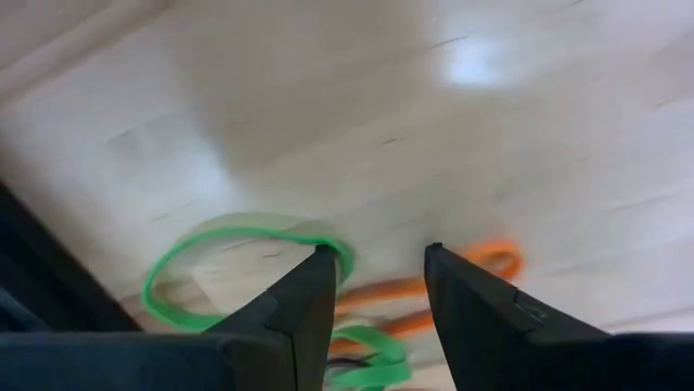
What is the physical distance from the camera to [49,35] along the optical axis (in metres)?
0.09

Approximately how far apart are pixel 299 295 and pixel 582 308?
10.4 cm

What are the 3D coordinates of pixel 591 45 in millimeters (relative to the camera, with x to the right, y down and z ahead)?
(56, -36, 81)

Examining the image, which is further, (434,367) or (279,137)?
(434,367)

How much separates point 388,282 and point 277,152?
0.06m

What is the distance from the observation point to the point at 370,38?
8.3 cm

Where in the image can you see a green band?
[244,266]

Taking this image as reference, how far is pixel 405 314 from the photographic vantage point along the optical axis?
0.13 m

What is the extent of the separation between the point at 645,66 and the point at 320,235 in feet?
0.31

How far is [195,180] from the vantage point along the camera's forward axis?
105mm

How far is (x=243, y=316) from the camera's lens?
0.06 meters

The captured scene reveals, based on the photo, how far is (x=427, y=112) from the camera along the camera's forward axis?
9.1 cm

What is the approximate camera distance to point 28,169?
0.349 feet

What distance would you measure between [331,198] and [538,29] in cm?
6.7

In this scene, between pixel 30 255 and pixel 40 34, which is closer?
pixel 40 34

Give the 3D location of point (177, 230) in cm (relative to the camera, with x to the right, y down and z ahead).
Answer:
(-5.6, 1.0, 11.4)

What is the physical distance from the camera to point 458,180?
10.0 centimetres
